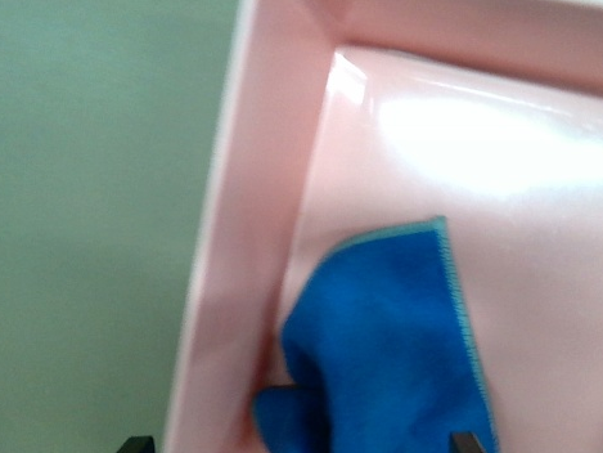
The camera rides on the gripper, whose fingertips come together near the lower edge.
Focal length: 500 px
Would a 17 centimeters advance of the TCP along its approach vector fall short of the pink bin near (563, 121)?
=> no
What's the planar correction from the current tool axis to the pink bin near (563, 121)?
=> right 13.2 centimeters / up 12.0 centimeters
